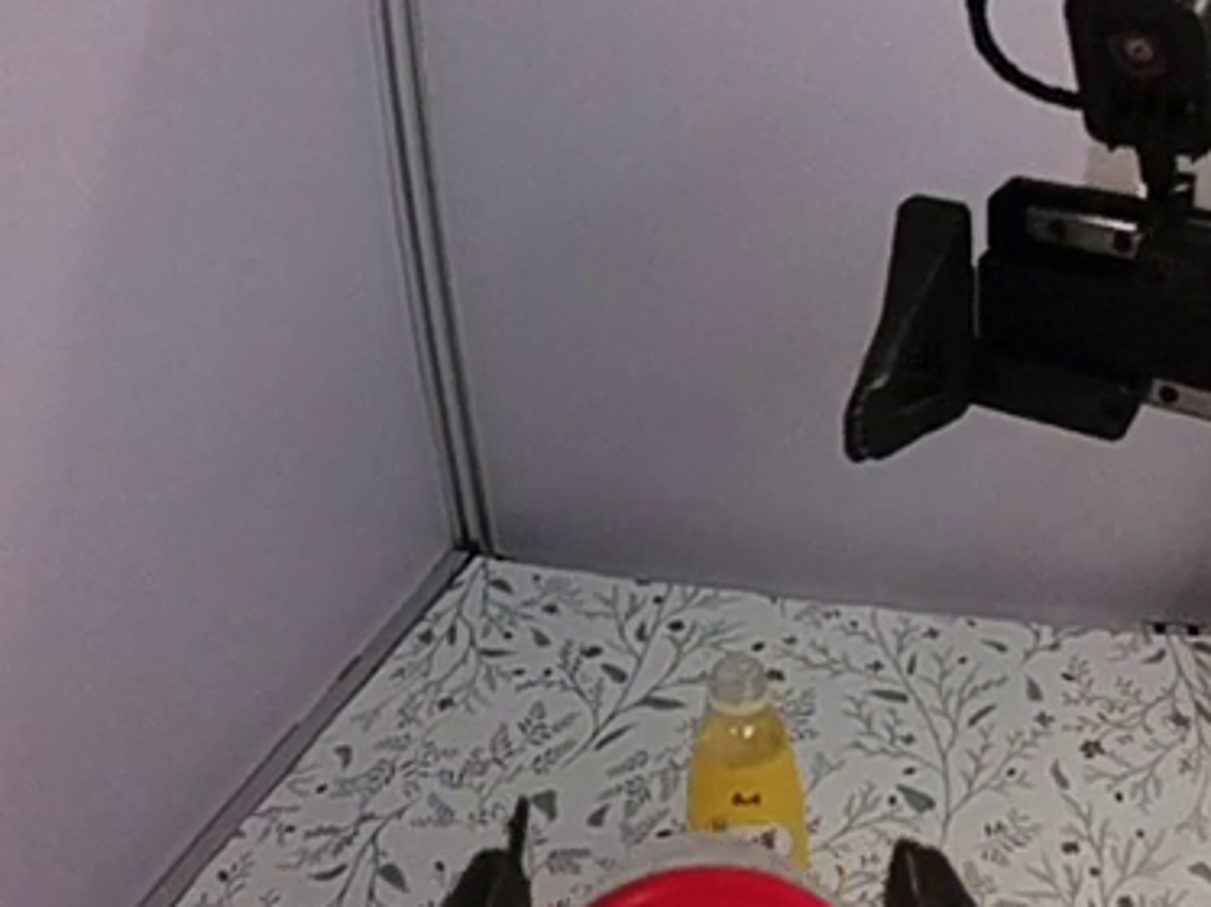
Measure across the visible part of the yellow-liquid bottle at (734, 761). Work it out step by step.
Physical size ≈ 5.1 cm
Edges: (691, 761), (794, 761)
Size in the image = 794 - 691 = 103 px
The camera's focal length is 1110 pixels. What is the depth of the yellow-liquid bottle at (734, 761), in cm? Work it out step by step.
Depth = focal length · physical size / size in the image = 1110 · 5.1 / 103 = 55.0 cm
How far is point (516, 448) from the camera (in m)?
1.032
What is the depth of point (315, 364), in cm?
83.4
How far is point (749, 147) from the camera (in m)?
0.855
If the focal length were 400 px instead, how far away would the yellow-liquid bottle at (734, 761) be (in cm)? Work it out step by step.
Depth = focal length · physical size / size in the image = 400 · 5.1 / 103 = 19.8 cm
